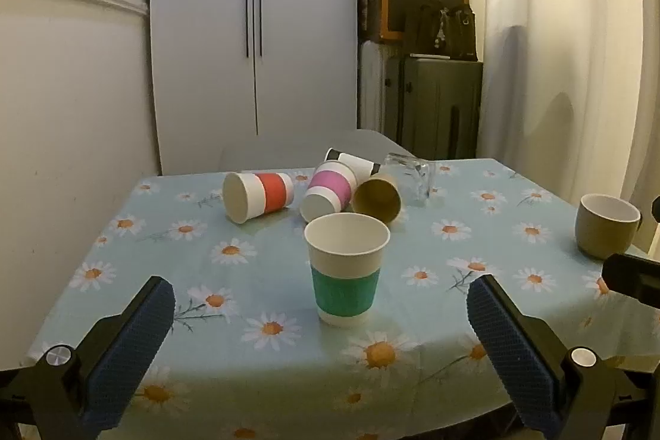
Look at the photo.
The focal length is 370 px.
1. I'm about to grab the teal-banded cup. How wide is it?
approximately 6.0 centimeters
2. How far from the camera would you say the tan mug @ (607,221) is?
approximately 36.7 centimeters
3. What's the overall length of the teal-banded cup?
approximately 10.3 centimeters
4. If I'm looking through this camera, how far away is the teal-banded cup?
approximately 33.8 centimeters
